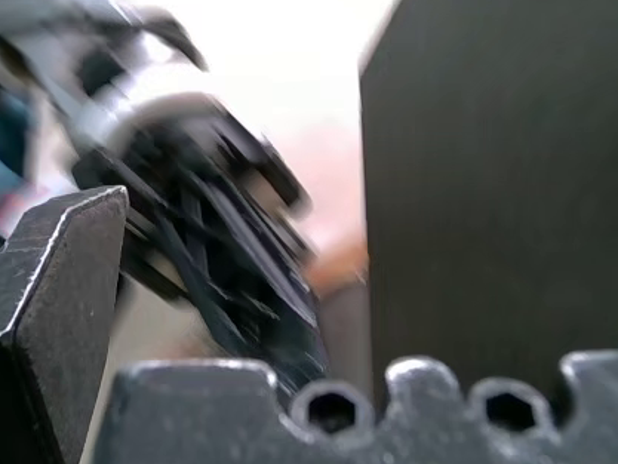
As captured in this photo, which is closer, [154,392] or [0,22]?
[154,392]

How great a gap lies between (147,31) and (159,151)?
87 millimetres

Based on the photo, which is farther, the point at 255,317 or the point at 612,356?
the point at 255,317

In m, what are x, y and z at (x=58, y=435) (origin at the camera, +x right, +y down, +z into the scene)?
(-0.029, 0.024, 0.067)

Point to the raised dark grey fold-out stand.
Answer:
[541,122]

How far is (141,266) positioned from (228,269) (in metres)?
0.035

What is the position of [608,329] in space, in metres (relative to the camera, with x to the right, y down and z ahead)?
(0.035, 0.011, 0.072)

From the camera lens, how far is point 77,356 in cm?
7.4

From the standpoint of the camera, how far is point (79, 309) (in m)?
0.076

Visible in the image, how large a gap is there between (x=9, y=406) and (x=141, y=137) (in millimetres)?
135

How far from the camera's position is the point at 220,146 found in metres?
0.189

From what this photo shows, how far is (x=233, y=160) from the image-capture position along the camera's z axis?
0.187 m

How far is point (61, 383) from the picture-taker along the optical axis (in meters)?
0.068

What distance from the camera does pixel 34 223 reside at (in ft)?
0.250

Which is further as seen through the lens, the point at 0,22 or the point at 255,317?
the point at 0,22

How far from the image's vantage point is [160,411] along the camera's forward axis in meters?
0.047

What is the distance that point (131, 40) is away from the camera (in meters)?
0.230

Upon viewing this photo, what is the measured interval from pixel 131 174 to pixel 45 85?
8.1 centimetres
